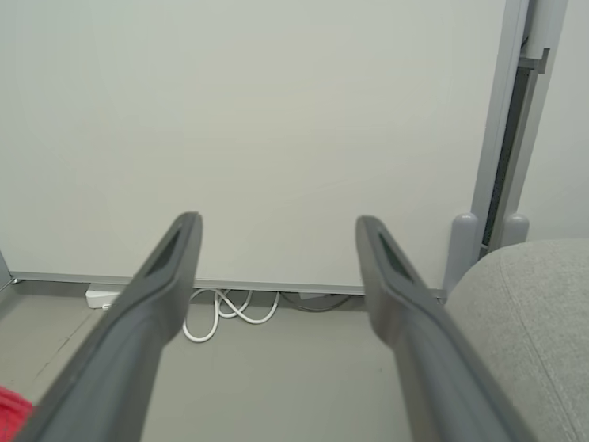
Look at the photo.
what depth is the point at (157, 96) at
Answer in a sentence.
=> Seen from the camera, the point at (157, 96) lies at a depth of 618 mm.
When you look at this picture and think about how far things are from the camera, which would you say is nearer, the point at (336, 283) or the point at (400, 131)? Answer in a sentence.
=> The nearer to the camera, of the point at (336, 283) and the point at (400, 131), is the point at (400, 131).
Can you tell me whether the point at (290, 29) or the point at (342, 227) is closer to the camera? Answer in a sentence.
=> Comparing the point at (290, 29) with the point at (342, 227), the nearer to the camera is the point at (290, 29).
